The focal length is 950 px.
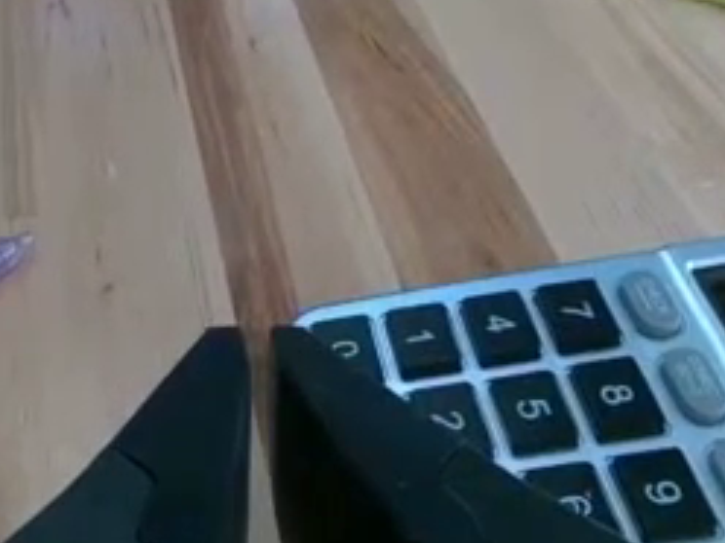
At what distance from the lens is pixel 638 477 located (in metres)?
0.195

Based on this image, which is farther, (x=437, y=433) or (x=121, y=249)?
(x=121, y=249)

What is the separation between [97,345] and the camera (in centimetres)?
22.2

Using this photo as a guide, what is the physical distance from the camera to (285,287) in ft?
0.798

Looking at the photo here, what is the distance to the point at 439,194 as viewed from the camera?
27.5cm

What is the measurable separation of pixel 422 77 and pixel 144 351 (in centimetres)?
14.0

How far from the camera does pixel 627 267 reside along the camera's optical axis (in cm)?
23.1

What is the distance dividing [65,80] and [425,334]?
0.148m

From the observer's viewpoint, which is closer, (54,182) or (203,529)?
(203,529)

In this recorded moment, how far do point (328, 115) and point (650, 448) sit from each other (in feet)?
0.454

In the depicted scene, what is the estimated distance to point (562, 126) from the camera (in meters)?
0.302

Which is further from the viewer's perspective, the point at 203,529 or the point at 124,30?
the point at 124,30

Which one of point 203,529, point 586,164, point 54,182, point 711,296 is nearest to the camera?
point 203,529

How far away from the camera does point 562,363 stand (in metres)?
0.214

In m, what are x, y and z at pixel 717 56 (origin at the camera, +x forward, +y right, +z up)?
(0.338, 0.116, 0.072)

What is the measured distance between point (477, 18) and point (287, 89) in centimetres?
8.0

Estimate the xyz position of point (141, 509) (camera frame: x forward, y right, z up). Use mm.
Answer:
(64, -15, -16)

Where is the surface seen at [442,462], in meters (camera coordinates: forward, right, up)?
(0.075, 0.006, -0.014)

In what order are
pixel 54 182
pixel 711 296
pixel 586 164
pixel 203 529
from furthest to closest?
pixel 586 164 > pixel 54 182 > pixel 711 296 > pixel 203 529

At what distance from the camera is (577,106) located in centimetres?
31.0

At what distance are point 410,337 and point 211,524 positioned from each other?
6.06 inches

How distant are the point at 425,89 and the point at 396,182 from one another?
4.6cm

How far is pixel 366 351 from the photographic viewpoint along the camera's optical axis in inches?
8.39
